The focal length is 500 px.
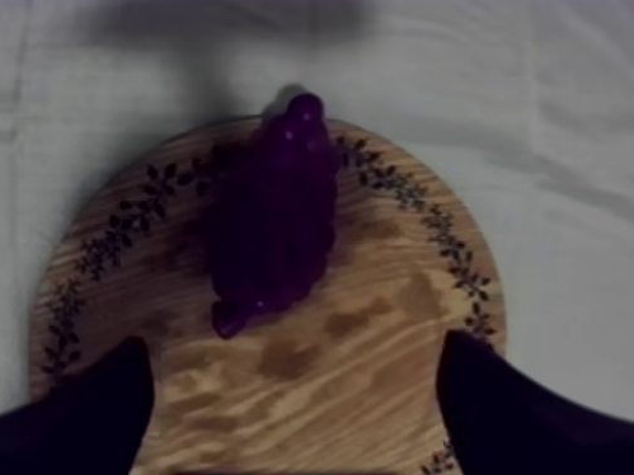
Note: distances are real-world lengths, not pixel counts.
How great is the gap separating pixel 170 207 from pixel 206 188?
0.86 inches

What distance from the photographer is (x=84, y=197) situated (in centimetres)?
24.7

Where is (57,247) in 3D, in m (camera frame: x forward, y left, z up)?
(0.240, 0.139, -0.005)

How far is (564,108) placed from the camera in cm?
32.9

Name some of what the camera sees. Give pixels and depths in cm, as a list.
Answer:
- grapes (275, 227): 23.1 cm
- board (381, 316): 30.1 cm

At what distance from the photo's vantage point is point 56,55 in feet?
0.763

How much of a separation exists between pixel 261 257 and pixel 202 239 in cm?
5.1

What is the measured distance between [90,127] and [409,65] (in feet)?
0.634

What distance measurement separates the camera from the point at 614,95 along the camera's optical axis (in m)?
0.344

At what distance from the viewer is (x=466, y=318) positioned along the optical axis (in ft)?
1.027

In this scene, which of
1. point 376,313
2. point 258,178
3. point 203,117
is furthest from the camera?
point 376,313

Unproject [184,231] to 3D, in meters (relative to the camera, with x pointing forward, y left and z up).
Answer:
(0.261, 0.071, 0.003)

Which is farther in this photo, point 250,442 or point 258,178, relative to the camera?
point 250,442

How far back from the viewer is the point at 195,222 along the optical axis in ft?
0.859

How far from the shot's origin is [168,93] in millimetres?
255

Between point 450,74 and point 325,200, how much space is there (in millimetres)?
133

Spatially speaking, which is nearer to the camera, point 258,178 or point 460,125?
point 258,178

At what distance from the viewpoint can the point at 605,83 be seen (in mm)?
340
